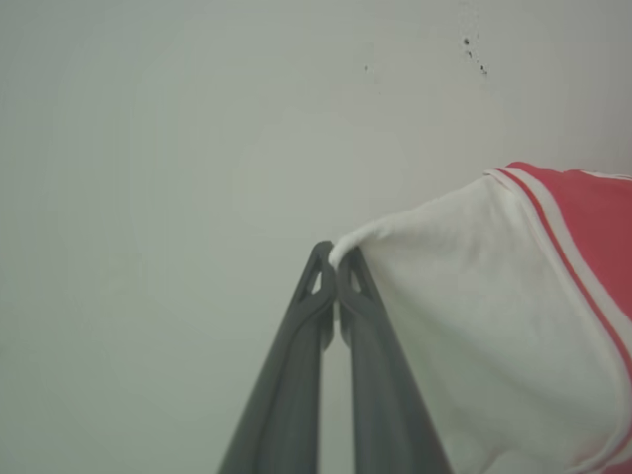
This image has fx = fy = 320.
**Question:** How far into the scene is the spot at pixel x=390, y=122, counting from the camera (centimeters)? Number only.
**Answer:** 29.1

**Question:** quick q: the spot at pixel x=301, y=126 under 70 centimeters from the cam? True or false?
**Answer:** true

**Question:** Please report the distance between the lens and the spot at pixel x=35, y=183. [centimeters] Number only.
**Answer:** 30.3

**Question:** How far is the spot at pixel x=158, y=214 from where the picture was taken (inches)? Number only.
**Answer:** 12.7

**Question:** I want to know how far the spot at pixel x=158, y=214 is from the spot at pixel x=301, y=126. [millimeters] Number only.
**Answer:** 160

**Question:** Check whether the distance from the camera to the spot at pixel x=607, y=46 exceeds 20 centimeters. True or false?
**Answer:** true

